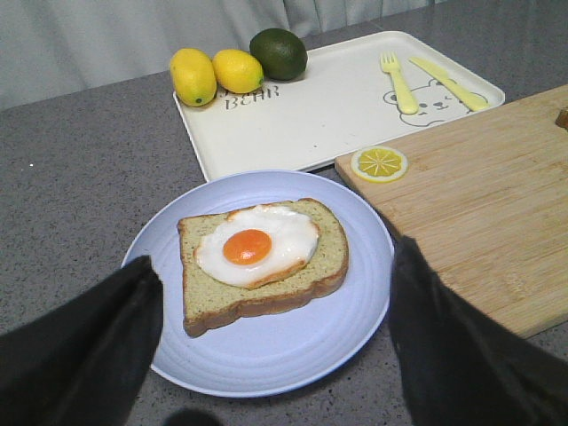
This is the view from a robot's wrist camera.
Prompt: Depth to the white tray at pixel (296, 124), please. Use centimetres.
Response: Its depth is about 55.0 centimetres.

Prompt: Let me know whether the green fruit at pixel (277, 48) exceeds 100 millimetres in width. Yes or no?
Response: no

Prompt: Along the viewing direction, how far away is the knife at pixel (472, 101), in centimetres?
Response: Depth: 53.7 centimetres.

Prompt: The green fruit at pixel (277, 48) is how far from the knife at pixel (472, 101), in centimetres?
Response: About 26.3 centimetres apart.

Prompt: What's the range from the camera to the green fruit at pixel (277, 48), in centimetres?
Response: That's 59.8 centimetres.

